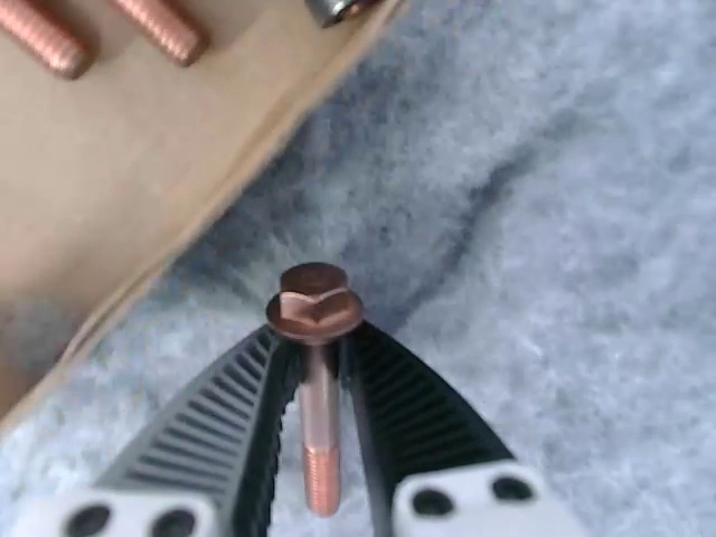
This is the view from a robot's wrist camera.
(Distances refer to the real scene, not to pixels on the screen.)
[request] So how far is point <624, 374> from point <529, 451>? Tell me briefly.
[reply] About 3.1cm, straight-line.
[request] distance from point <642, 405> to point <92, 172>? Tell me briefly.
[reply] Estimated: 14.6cm.
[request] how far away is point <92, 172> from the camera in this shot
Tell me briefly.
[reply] Estimated at 11.6cm.
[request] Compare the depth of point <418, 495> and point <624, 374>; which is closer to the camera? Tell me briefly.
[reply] That would be point <418, 495>.
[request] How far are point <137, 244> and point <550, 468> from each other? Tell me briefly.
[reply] About 12.0cm.
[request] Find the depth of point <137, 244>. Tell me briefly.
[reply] It's roughly 12.1cm from the lens.
